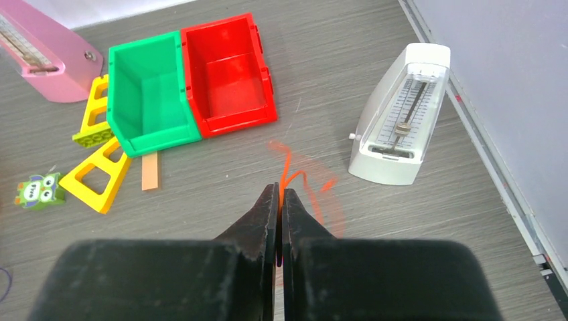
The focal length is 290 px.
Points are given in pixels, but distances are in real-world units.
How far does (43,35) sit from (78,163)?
20.9cm

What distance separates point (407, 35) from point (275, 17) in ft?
0.821

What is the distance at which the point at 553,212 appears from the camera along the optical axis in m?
0.374

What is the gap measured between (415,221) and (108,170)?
46.7cm

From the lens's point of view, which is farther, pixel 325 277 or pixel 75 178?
pixel 75 178

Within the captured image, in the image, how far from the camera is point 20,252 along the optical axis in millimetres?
435

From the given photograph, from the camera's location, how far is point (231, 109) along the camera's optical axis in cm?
49.0

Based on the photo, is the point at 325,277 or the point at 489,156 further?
the point at 489,156

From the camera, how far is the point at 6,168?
49.6cm

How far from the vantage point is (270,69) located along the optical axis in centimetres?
51.7

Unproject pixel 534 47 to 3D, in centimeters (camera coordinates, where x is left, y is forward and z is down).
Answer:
(-30.3, 35.0, -14.0)

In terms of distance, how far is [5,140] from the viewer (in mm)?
518

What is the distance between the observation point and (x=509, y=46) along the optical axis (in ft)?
1.256

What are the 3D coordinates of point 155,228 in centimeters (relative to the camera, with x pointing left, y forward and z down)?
(19.4, 42.8, 10.0)

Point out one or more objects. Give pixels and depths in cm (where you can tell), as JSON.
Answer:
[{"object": "single orange-red cable", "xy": [295, 175]}, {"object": "white metronome", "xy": [398, 117], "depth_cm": 30.8}]

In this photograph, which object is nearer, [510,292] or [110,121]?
[510,292]

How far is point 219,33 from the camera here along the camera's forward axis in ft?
1.578

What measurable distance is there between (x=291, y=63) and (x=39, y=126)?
1.547 ft
